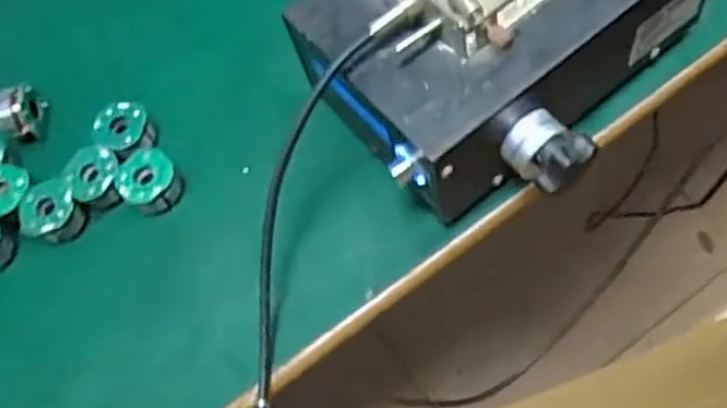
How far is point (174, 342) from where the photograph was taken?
392 millimetres

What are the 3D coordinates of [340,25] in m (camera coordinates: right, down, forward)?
(-0.011, -0.085, 0.353)

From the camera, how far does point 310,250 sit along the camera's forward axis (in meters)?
0.388

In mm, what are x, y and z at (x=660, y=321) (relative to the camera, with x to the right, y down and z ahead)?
(441, 174, 1101)

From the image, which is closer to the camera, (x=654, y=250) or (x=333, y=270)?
(x=333, y=270)

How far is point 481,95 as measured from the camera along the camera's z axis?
1.065 feet

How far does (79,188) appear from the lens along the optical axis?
16.15 inches

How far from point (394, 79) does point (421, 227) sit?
0.273 feet

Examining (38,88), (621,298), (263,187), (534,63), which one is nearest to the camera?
(534,63)

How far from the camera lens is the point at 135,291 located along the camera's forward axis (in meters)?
0.408

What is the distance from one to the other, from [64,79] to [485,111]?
0.291 m

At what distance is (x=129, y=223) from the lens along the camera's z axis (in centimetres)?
42.0

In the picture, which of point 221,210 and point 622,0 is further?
point 221,210

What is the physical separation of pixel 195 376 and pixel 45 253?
0.397 feet

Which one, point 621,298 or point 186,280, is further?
point 621,298

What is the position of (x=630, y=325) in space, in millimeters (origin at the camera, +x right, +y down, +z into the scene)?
(398, 181, 1109)

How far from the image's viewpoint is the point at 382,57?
13.54 inches

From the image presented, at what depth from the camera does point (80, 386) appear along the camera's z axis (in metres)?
0.387

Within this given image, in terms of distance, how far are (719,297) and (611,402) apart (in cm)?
76.2

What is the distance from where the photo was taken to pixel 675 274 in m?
1.142

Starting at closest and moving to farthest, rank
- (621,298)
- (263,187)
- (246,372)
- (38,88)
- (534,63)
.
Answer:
(534,63), (246,372), (263,187), (38,88), (621,298)

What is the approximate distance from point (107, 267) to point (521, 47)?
0.827 ft

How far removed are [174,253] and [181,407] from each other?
0.288 ft
